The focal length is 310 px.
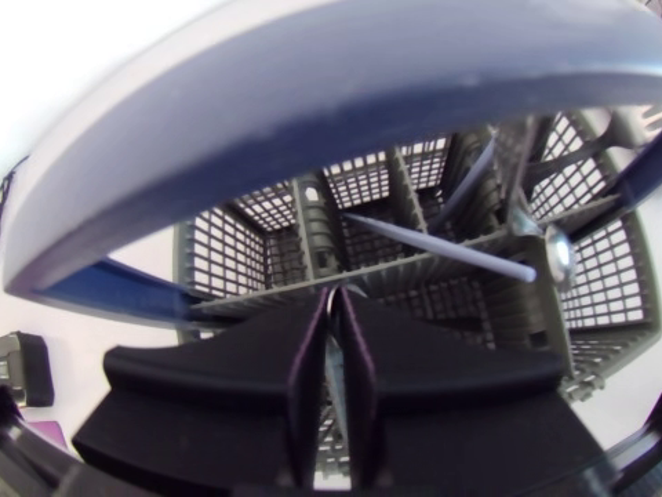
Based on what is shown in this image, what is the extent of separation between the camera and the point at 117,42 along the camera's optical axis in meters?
0.359

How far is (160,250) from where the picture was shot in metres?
0.277

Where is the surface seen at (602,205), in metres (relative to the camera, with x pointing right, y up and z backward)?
(0.129, 0.018, -0.106)

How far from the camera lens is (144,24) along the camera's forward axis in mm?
356

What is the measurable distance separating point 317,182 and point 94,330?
1.011 ft

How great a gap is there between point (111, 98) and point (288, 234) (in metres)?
0.428

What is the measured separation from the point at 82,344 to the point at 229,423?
374mm

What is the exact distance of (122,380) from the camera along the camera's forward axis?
0.039 m

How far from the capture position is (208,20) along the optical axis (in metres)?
0.385

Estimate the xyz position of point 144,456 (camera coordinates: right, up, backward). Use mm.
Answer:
(-24, -27, -28)

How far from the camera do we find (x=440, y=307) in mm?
212

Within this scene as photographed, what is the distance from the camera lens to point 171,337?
25.1 cm

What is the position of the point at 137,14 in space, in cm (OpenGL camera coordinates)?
(-32.7, 37.9, -33.3)

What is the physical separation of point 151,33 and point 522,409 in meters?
0.625

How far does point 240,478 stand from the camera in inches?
1.11

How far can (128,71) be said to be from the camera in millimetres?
392

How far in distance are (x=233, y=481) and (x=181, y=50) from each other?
522 mm
